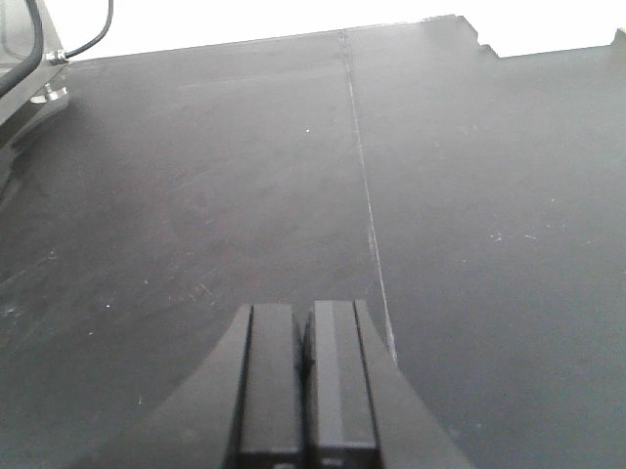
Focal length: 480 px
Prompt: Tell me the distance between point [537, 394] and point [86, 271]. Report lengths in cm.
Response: 29.6 centimeters

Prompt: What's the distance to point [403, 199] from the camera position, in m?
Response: 0.372 meters

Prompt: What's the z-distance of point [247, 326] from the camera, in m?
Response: 0.101 meters

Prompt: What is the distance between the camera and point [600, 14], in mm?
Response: 531 millimeters

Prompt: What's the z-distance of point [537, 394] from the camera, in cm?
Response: 23.0 centimeters

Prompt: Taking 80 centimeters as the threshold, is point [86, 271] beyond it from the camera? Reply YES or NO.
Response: NO

